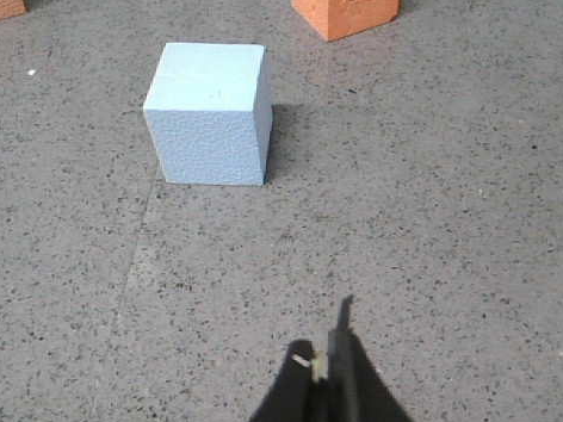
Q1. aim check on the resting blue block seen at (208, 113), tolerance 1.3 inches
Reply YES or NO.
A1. NO

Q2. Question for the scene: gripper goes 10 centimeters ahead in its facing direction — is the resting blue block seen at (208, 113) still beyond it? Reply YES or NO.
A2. YES

